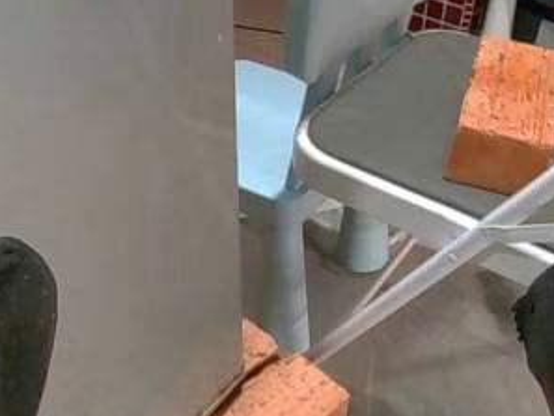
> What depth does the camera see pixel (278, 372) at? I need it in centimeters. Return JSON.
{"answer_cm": 81.0}
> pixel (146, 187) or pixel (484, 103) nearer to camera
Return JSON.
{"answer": "pixel (146, 187)"}
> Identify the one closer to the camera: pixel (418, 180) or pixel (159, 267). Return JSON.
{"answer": "pixel (159, 267)"}
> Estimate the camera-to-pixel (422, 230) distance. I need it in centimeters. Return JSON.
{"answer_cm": 73.1}
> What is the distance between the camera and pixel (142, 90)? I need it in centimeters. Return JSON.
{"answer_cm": 48.9}
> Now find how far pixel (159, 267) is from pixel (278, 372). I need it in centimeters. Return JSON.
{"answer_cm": 28.4}
